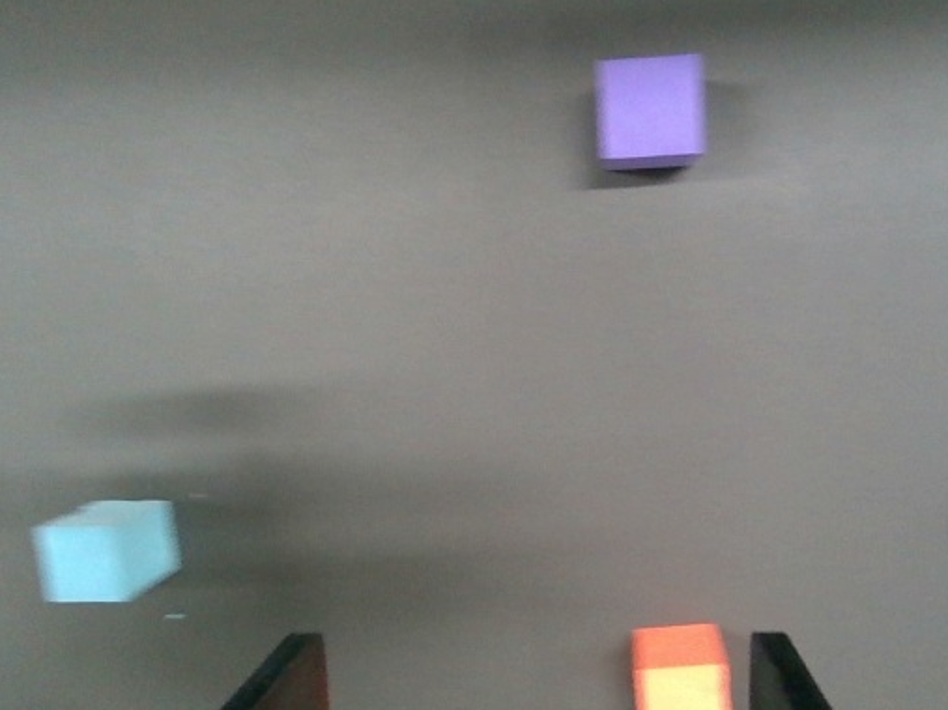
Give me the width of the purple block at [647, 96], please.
6.7 cm.
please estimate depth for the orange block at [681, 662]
52.7 cm.
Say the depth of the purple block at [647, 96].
44.6 cm.
